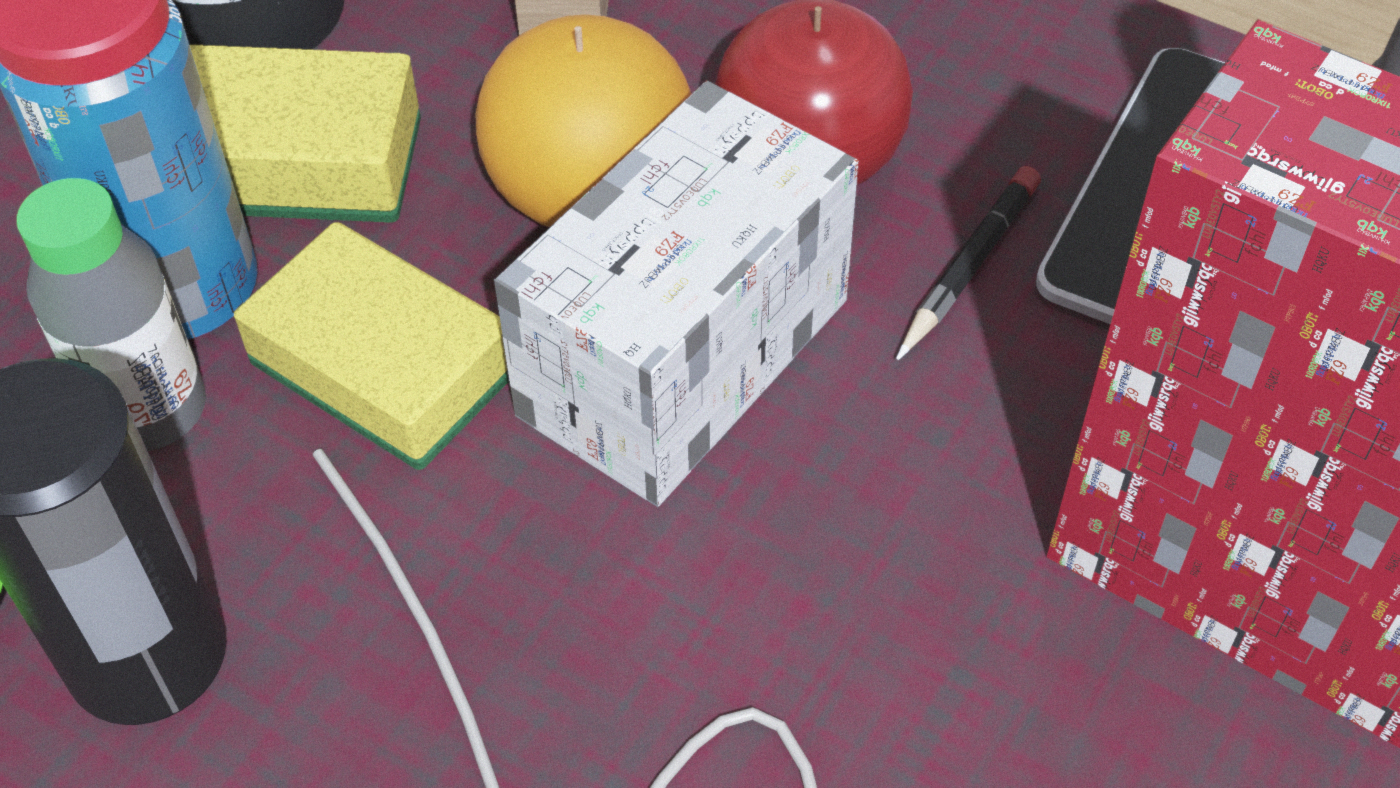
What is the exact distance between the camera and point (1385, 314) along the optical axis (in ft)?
1.519

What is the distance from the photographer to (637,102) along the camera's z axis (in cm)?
66.8

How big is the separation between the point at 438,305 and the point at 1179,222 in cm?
28.4

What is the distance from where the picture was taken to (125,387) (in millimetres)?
631

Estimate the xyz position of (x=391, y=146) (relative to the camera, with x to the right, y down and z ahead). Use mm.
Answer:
(-119, -95, 706)

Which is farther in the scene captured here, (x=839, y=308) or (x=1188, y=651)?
(x=839, y=308)

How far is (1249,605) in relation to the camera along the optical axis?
582 millimetres

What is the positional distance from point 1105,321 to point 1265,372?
188 mm

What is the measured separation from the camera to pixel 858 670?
60.7 centimetres

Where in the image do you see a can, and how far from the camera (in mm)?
(99, 548), 516 mm

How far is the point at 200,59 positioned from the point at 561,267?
0.215 meters

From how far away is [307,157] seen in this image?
699mm

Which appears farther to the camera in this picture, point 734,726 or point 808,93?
point 808,93

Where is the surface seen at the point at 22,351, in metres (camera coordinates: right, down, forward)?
(-0.255, -0.016, 0.689)

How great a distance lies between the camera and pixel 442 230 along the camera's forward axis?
723 mm

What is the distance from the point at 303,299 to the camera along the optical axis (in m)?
0.663

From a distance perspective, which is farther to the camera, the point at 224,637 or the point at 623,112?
the point at 623,112

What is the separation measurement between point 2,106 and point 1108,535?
0.485m
